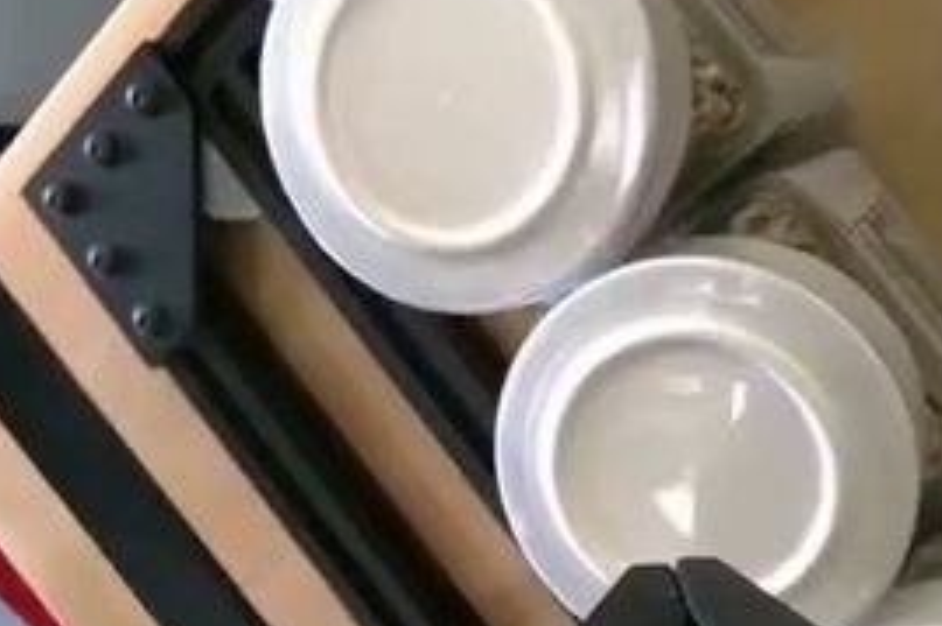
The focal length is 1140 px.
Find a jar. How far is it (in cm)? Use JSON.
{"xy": [702, 410], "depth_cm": 12.0}
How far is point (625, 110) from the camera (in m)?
0.11
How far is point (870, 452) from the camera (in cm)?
11.8
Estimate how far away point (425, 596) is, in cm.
30.0
